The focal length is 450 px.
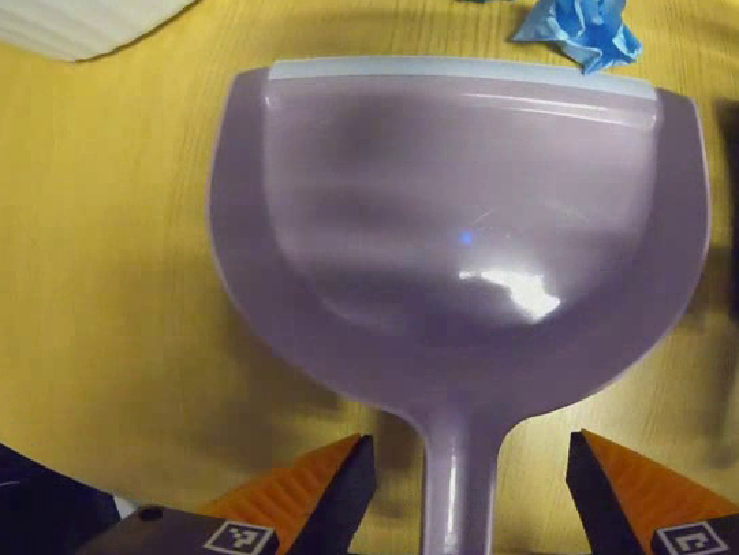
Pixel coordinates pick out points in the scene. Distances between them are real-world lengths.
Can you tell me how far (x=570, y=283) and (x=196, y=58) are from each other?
0.241m

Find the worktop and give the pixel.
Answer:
(45, 241)

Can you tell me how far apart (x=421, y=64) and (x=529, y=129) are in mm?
62

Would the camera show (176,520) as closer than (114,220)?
Yes

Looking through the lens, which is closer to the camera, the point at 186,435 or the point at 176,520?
the point at 176,520

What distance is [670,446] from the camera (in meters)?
0.175

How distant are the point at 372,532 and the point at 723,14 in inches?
16.71

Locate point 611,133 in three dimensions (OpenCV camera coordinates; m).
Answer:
(0.107, -0.078, 0.168)

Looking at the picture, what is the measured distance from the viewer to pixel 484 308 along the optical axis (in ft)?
0.590

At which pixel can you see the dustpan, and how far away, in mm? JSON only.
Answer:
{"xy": [455, 213], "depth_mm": 182}

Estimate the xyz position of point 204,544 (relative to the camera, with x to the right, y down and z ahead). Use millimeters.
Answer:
(-39, 62, 72)

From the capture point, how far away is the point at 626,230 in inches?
6.55

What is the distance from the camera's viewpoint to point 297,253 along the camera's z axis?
7.50 inches

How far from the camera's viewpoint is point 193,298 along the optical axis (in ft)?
0.685

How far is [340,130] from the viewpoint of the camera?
0.189m

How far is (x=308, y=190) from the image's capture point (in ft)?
0.625

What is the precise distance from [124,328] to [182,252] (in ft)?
0.201

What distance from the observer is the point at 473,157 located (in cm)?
18.0
